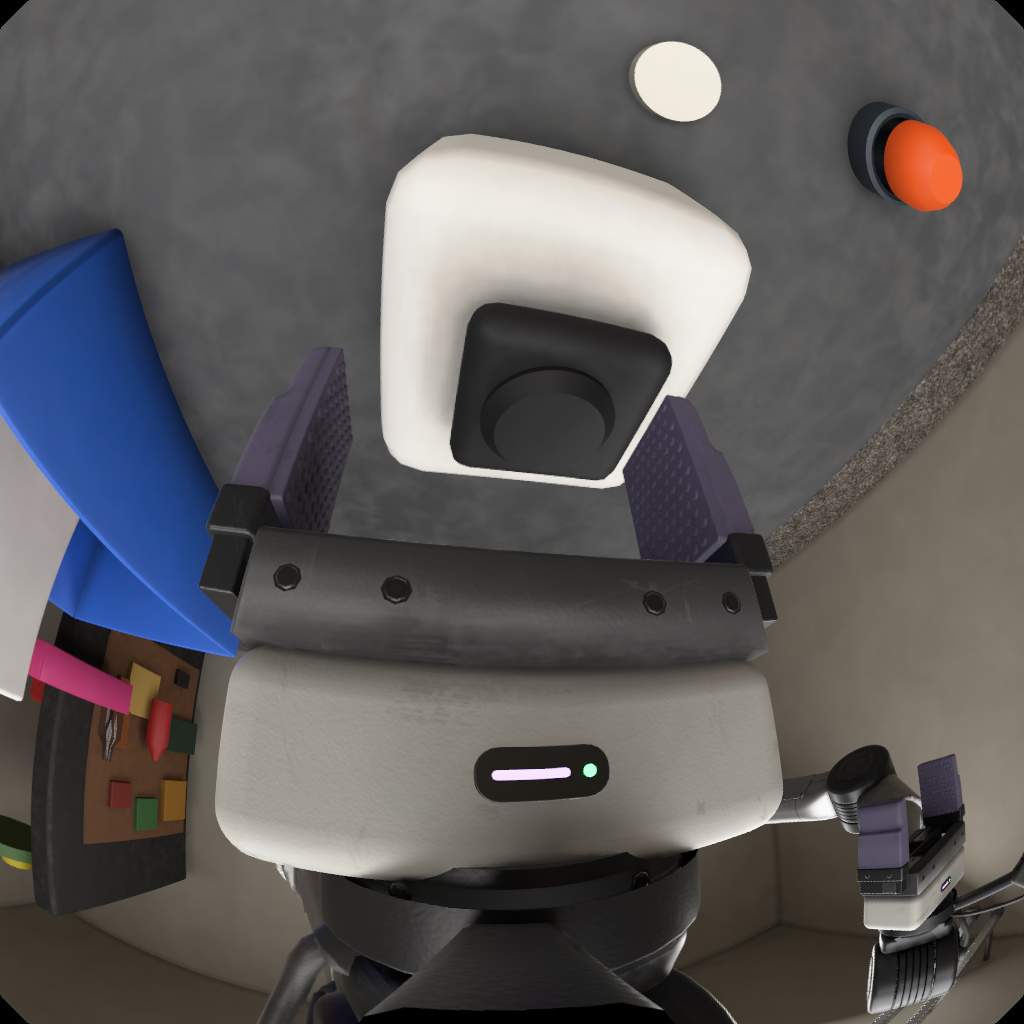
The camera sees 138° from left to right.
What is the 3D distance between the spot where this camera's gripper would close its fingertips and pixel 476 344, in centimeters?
4.4

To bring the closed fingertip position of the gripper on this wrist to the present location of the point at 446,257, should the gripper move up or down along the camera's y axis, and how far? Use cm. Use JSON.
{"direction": "up", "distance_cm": 7.1}

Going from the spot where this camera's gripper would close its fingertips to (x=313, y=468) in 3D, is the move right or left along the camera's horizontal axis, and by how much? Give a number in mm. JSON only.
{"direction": "left", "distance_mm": 44}

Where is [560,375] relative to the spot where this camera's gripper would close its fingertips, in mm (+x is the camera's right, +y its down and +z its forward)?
(22, -23, 31)

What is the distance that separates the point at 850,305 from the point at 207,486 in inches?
28.43

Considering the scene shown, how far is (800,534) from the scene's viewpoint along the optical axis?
2.20 meters

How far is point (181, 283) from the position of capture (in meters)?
0.24

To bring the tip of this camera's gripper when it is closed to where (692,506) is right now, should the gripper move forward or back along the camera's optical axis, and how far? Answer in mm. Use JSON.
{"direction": "back", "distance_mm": 24}

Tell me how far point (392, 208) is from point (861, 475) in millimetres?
2478

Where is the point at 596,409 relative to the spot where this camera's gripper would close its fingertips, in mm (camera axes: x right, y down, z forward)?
(38, -11, 40)

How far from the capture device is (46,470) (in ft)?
0.54

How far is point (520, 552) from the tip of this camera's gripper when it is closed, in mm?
68

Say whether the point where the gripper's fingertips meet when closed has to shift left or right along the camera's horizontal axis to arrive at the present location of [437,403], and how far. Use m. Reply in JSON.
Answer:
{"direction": "left", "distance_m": 0.035}

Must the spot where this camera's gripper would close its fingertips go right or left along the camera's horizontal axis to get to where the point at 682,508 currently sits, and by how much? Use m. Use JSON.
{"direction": "right", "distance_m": 0.049}

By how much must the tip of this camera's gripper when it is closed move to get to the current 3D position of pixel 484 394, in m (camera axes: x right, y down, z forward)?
(-0.008, -0.019, 0.044)

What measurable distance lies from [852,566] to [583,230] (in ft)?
8.85

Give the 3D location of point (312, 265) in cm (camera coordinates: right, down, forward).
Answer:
(-14.7, -18.2, 25.2)

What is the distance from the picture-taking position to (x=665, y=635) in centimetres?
6.7

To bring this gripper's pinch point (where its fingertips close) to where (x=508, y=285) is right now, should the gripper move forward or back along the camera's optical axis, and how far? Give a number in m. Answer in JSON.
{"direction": "forward", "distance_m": 0.032}

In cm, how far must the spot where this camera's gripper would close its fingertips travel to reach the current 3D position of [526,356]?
4.2
